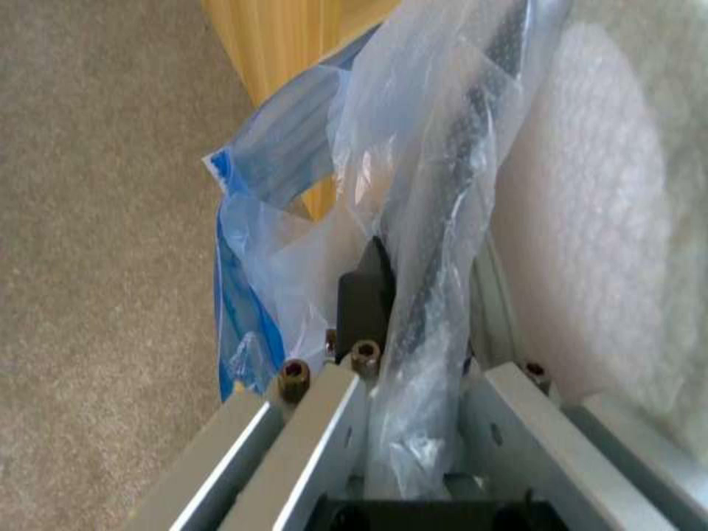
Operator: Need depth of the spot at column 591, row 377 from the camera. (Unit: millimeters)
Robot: Roughly 94 millimeters
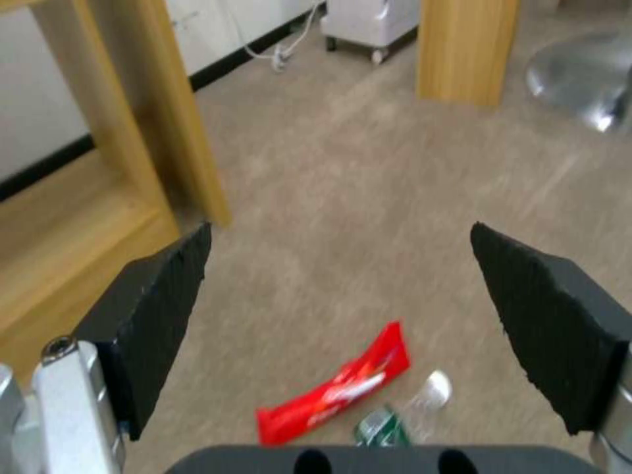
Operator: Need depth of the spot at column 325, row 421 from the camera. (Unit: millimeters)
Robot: Roughly 466 millimeters
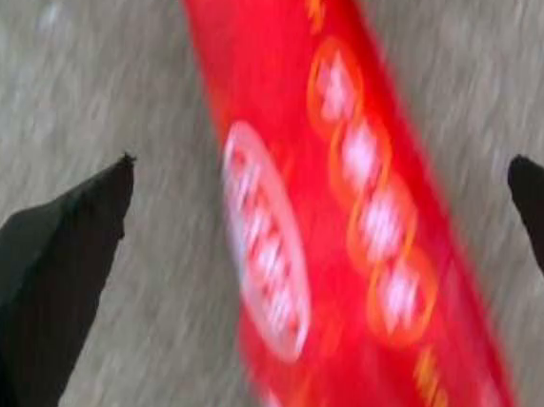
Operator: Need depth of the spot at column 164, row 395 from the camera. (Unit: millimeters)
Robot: Roughly 151 millimeters
